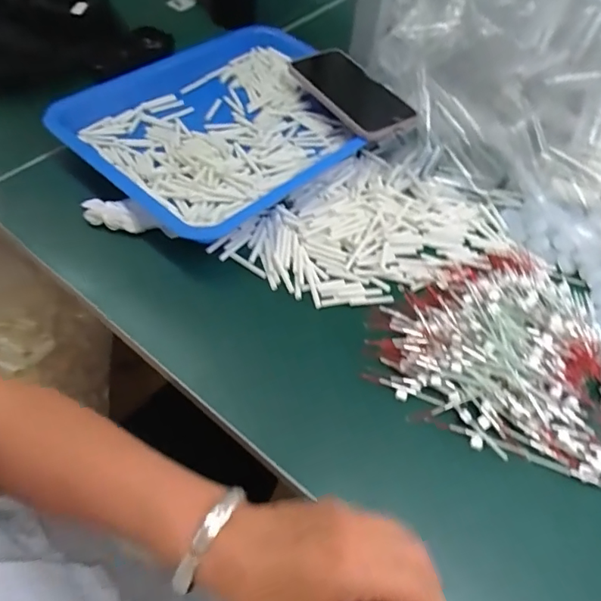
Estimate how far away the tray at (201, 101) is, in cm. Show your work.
Endpoints: (98, 172), (315, 50)
True size ≈ 27.5 cm
Size in the image = √((315 - 98)² + (172 - 50)²) = 249 px
Focal length ≈ 500 px
Depth = focal length · true size / size in the image = 500 · 27.5 / 249 = 55.2 cm
